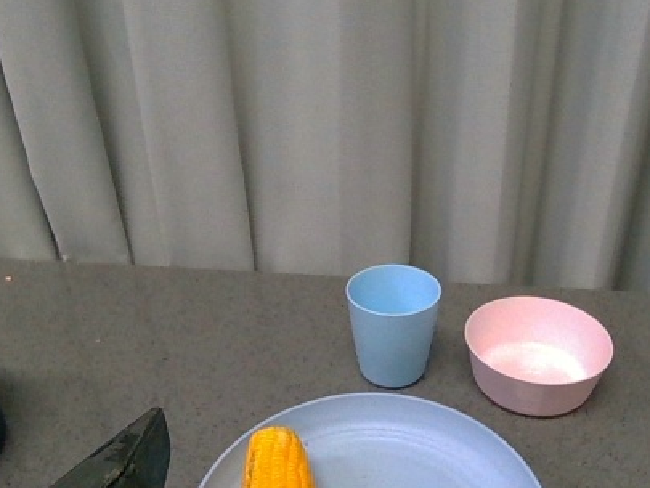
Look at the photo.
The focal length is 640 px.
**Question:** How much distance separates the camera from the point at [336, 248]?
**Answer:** 27.1 inches

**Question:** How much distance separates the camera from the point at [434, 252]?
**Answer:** 27.5 inches

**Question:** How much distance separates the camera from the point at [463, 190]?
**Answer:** 25.5 inches

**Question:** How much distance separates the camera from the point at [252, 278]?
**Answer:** 27.7 inches

